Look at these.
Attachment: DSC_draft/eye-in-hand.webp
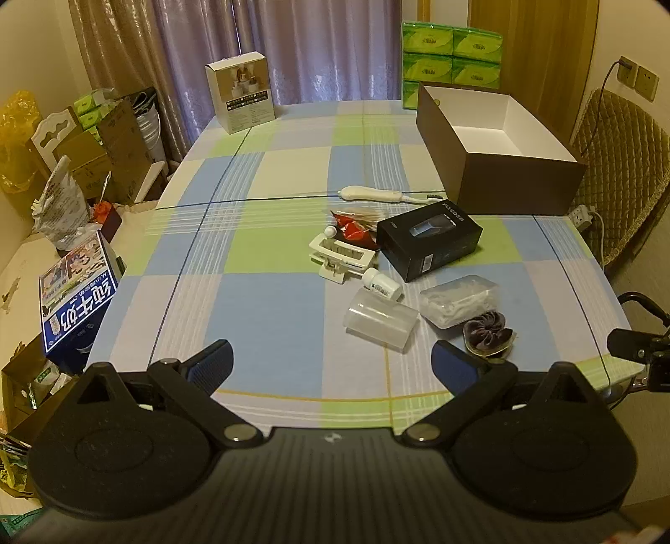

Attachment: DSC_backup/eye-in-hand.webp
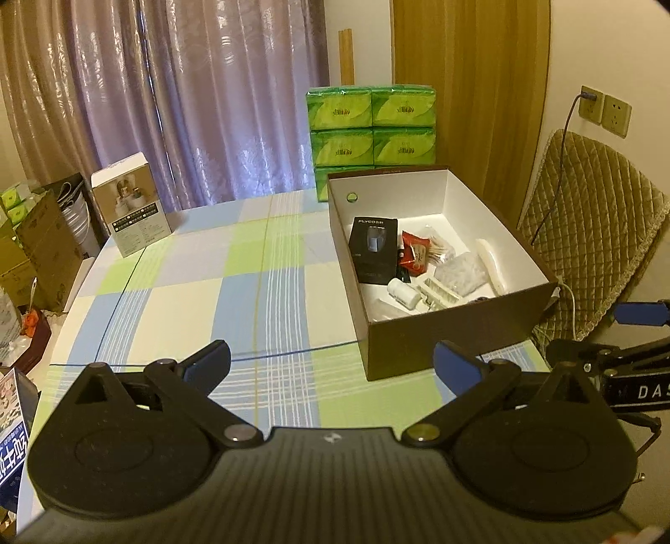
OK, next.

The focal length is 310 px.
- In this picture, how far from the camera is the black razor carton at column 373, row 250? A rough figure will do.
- 490 millimetres
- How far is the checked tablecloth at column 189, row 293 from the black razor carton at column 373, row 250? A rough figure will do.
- 325 millimetres
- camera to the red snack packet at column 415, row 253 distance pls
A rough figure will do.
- 494 millimetres
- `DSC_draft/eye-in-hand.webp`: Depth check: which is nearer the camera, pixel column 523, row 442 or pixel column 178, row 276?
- pixel column 523, row 442
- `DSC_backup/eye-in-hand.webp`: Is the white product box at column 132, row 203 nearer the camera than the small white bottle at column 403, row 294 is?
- no
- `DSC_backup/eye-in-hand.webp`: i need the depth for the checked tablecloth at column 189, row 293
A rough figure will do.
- 506 millimetres
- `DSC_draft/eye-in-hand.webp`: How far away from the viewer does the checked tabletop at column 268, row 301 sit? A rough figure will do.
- 395 millimetres
